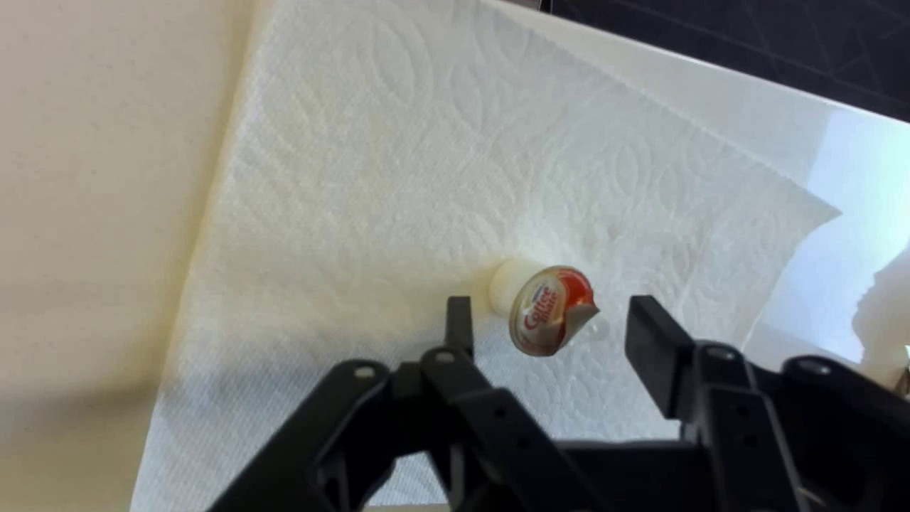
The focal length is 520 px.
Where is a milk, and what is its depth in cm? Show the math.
Position in the image: (544, 309)
Edge pixels: (508, 322), (584, 275)
Size in pixels = sqrt((584 - 508)^2 + (322 - 275)^2) = 89 px
True size ≈ 3.0 cm
Depth = focal length * true size / size in pixels = 520 * 3.0 / 89 = 17.5 cm
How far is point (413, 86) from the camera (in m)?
0.16
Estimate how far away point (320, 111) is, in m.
0.15
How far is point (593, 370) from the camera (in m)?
0.24
